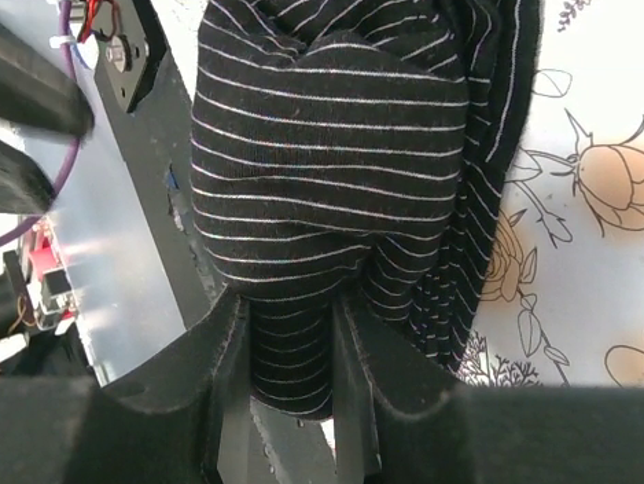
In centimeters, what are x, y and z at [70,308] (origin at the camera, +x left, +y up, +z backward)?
(33.8, -8.9, -71.4)

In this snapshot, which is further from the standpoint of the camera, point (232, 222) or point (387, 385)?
point (232, 222)

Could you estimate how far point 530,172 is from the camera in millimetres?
119

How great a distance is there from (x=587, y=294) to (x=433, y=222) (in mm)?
36

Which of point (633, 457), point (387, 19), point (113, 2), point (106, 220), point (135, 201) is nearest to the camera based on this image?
point (633, 457)

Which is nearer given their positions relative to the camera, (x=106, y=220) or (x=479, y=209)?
(x=479, y=209)

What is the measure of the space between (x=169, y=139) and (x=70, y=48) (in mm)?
178

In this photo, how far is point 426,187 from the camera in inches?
4.33

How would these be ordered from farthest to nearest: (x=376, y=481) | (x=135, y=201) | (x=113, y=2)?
(x=135, y=201)
(x=113, y=2)
(x=376, y=481)

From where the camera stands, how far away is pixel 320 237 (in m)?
0.11

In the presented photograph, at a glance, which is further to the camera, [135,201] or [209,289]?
[135,201]

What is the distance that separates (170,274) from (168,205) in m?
0.05

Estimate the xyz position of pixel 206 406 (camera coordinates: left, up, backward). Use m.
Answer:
(0.014, -0.019, -0.065)

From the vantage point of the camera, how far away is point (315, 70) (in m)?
0.10

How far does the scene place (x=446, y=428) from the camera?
39 millimetres

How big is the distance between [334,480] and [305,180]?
0.17 m

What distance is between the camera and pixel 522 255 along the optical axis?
0.416 ft

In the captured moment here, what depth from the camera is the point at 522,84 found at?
0.365 feet

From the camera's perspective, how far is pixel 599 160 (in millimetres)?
106

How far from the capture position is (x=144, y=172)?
0.32 meters

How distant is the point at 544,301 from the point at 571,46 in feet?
0.18

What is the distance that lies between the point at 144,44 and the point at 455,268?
202 mm

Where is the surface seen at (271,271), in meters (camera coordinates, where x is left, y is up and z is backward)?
(0.011, -0.006, -0.115)
